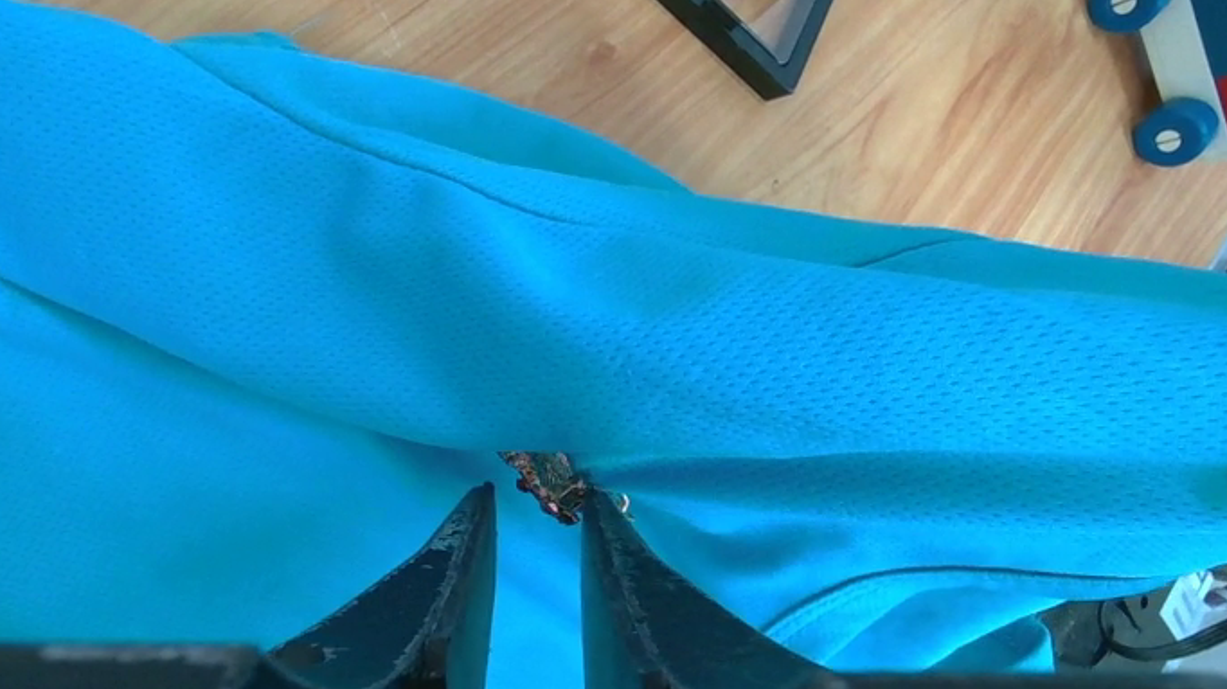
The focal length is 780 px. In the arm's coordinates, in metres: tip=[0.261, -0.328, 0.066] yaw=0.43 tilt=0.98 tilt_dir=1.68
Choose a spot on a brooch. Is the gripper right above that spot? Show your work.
Brooch: pixel (546, 484)
Going straight down, the gripper lands at: (537, 505)
Gap right in the picture ~ -0.001 m
Gap up in the picture ~ 0.005 m
Picture right, in the arm's axes = (cos(yaw), sin(yaw)) = (cos(0.43), sin(0.43)) = (0.909, 0.417)
Picture up, in the arm's axes = (-sin(yaw), cos(yaw)) = (-0.417, 0.909)
Move = gap right * picture right + gap up * picture up = -0.001 * (0.909, 0.417) + 0.005 * (-0.417, 0.909) = (-0.003, 0.004) m
Goal = tip + move = (0.261, -0.328) + (-0.003, 0.004) = (0.258, -0.324) m
Length of the move = sqrt((-0.003)**2 + 0.004**2) = 0.005 m
Lined up (within 0.02 m)? 0.005 < 0.02, so yes
